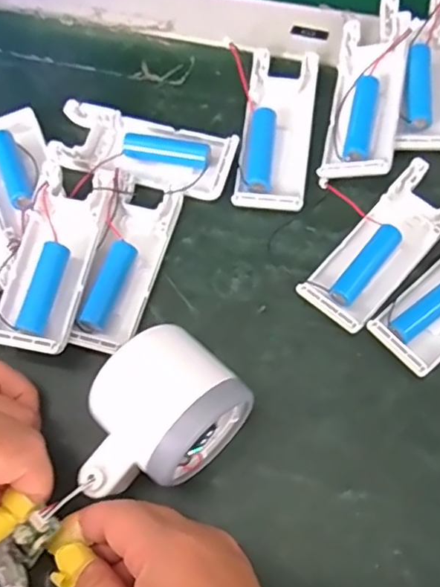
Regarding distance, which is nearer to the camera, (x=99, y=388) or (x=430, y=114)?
(x=99, y=388)

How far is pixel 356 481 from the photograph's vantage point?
0.279 metres

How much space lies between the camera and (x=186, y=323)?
0.328m

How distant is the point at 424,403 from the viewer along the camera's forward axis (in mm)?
291

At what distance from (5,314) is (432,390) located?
0.224m

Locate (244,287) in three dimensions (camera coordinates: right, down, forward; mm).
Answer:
(14, -2, 328)

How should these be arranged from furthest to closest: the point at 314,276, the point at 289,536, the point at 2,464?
the point at 314,276 > the point at 289,536 > the point at 2,464

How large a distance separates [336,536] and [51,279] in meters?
0.192

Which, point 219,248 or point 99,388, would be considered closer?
point 99,388

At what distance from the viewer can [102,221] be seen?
1.084 feet

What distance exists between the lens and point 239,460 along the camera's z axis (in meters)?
0.288

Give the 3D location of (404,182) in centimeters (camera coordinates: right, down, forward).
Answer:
(10.4, -6.1, 33.7)

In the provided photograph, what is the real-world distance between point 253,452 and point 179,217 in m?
0.142

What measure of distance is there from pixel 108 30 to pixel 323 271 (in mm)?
211

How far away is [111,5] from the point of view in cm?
41.1

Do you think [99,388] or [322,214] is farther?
[322,214]

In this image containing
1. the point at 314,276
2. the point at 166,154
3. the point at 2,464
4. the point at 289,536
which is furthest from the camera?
the point at 166,154

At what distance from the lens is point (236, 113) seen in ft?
1.222

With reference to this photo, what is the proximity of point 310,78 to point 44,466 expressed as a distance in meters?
0.268

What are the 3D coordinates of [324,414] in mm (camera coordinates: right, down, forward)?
(54, 62, 296)

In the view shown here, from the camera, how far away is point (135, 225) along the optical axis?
34.6 cm

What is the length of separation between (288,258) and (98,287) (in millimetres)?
103

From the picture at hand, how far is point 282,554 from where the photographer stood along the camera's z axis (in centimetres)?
26.7
